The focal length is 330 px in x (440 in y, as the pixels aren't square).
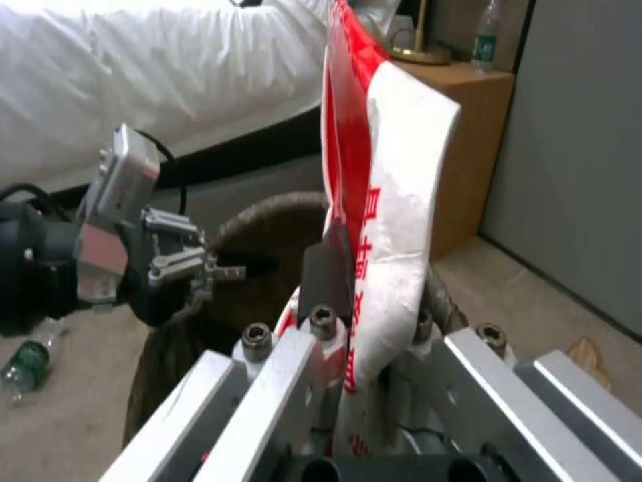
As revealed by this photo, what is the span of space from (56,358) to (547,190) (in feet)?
4.532

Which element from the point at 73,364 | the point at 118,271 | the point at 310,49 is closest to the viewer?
the point at 118,271

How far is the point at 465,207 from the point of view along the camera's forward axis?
3.715 feet

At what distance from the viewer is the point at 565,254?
3.372 feet

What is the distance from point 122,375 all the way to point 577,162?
4.174 ft

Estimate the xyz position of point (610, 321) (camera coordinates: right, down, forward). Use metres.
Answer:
(0.846, 0.201, 0.958)

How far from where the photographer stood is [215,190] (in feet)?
3.282

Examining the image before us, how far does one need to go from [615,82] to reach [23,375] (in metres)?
1.468

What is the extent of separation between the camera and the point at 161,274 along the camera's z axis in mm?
313

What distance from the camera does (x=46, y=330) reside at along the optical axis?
0.783 m

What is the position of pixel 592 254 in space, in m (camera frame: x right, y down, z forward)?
(0.799, 0.052, 0.968)

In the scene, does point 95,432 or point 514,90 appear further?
point 514,90

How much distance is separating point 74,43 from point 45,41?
48 mm

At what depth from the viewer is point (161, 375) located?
0.337 m

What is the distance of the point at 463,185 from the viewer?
1.079m

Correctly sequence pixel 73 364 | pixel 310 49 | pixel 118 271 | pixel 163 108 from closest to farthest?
pixel 118 271, pixel 73 364, pixel 163 108, pixel 310 49

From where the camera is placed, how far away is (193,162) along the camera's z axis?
3.156 ft

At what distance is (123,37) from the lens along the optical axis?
75.5 cm

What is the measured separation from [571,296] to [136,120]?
4.317 ft

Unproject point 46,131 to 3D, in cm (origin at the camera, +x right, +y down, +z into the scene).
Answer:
(-61.4, -16.5, 73.0)

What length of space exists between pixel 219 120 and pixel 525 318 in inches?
38.56

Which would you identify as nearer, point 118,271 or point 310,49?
point 118,271

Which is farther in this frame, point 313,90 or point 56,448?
point 313,90
